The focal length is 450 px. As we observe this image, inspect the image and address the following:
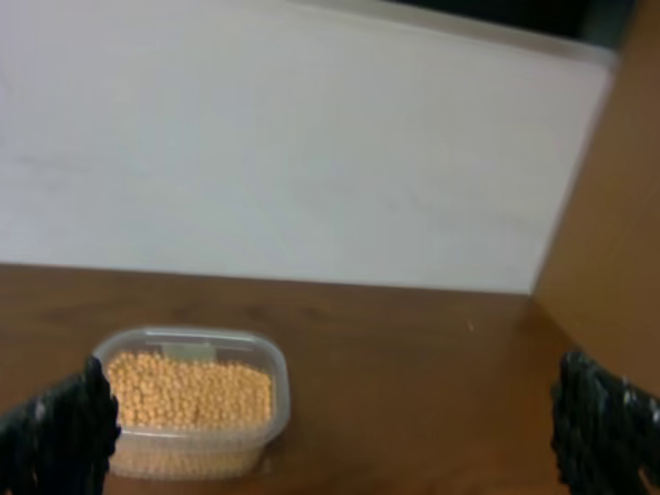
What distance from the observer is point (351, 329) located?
1.863 ft

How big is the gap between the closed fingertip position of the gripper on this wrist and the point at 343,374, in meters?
0.408

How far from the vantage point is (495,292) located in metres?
0.749

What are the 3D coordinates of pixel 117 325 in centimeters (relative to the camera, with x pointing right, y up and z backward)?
(-24.3, -8.9, -50.6)

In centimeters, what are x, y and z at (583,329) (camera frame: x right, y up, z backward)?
(35.6, -11.5, -62.6)

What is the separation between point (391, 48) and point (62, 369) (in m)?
0.508

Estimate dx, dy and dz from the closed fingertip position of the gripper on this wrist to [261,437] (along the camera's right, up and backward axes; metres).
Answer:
(-0.049, -0.107, -0.235)

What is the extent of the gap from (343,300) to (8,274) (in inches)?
17.12

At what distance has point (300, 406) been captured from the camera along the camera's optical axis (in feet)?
1.444

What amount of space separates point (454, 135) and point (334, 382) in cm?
36.5

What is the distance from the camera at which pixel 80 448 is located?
3.31 inches

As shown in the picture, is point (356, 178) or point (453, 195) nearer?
point (356, 178)

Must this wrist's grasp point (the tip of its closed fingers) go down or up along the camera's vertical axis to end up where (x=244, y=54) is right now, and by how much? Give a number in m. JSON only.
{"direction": "up", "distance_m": 0.258}

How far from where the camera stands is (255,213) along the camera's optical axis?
602 millimetres

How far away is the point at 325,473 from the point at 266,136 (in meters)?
0.385

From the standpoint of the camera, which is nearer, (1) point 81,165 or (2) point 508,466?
(2) point 508,466

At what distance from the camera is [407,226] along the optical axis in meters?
0.658

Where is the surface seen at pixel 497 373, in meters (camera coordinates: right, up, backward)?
(0.199, -0.150, -0.532)

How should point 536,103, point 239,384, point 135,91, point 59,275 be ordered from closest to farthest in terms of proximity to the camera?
point 239,384
point 135,91
point 59,275
point 536,103

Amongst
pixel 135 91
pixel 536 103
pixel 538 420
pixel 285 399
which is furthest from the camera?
pixel 536 103

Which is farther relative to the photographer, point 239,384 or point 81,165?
point 81,165

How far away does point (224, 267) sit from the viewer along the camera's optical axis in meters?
0.630

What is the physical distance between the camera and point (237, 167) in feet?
1.865

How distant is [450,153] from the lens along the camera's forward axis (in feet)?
2.031

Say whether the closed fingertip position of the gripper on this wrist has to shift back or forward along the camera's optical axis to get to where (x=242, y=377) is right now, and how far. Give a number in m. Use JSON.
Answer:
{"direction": "forward", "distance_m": 0.302}

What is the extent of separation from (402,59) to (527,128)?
21.2cm

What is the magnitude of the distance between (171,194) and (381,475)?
1.330 feet
